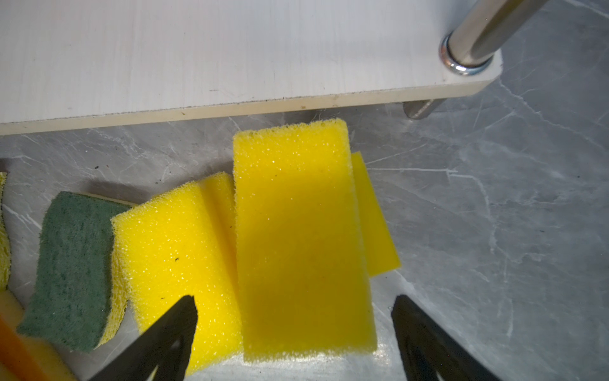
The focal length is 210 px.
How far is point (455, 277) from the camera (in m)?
0.17
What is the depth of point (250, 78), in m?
0.14
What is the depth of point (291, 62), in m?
0.14
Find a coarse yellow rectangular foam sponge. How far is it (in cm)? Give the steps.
Position in the image: (301, 262)
Endpoints: (236, 244), (361, 234)
Size in pixels = √((361 − 236)² + (244 − 234)²) = 125 px
True size ≈ 6.3 cm
Depth = focal length × true size / size in pixels = 210 × 6.3 / 125 = 10.6 cm
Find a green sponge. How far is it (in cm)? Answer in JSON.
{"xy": [73, 316], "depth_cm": 17.2}
